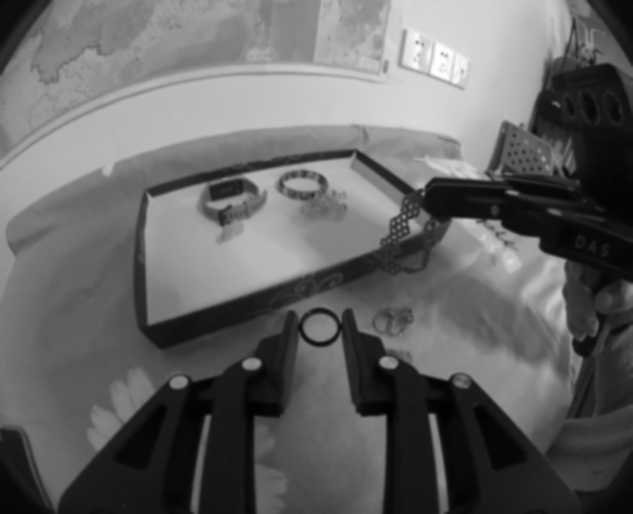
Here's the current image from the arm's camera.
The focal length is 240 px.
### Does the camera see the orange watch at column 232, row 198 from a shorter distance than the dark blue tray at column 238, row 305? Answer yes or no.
no

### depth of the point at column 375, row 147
~43.6 cm

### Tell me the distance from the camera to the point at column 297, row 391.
~13.6 cm

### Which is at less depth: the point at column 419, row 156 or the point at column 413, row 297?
the point at column 413, row 297

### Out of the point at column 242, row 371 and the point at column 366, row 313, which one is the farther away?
the point at column 366, row 313

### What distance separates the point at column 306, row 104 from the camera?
~34.5 cm

